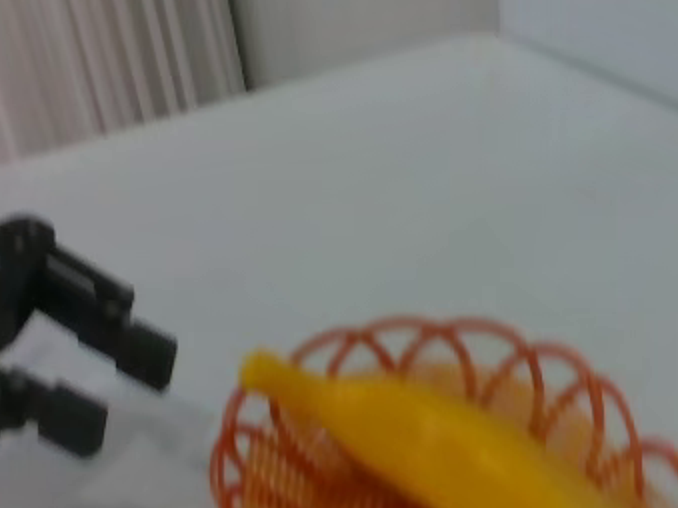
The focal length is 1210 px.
**If you measured from the camera, would the surface at (447,209) or the surface at (445,311) be closer?**
The surface at (445,311), it seems.

**distance from camera to the surface at (417,391)?**
Roughly 349 millimetres.

**Tell me the distance between the camera and the surface at (567,273).**
It's roughly 506 millimetres from the lens.

**Which is at less depth: the surface at (217,111) or the surface at (251,435)?**
The surface at (251,435).

**what's the real distance the surface at (567,273) to the surface at (251,435)**
Around 189 millimetres.

**Say the depth of the surface at (77,405).**
357 millimetres, roughly.

**How far do you reckon the surface at (445,311) is from the surface at (217,111)?**
They're about 299 millimetres apart.

**Give an estimate of the distance between the surface at (77,405) and the surface at (417,391).**
The distance is about 101 millimetres.

